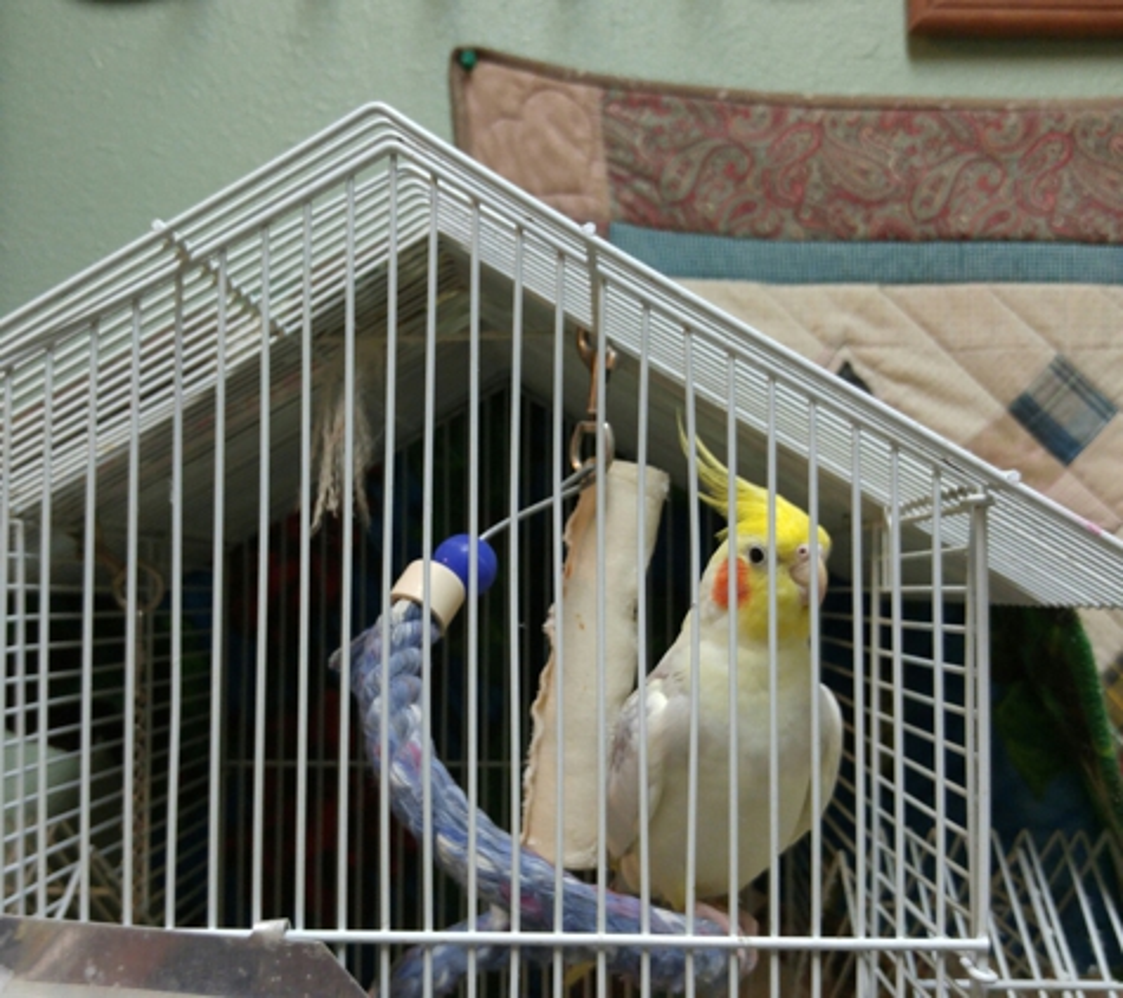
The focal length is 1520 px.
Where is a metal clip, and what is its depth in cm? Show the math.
Pixel: (592, 405)
Endpoints: (589, 464), (592, 334)
Size in the image = √((592 − 589)² + (464 − 334)²) = 130 px
Physical size ≈ 4.5 cm
Distance = focal length × physical size ÷ size in the image = 1520 × 4.5 ÷ 130 = 52.6 cm
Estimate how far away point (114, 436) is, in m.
0.55
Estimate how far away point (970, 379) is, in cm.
73.7
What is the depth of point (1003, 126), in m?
0.74
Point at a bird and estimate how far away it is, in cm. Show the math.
Pixel: (719, 717)
Endpoints: (682, 906), (776, 500)
Size in the image = √((776 − 682)² + (906 − 500)²) = 417 px
Physical size ≈ 15.3 cm
Distance = focal length × physical size ÷ size in the image = 1520 × 15.3 ÷ 417 = 55.8 cm
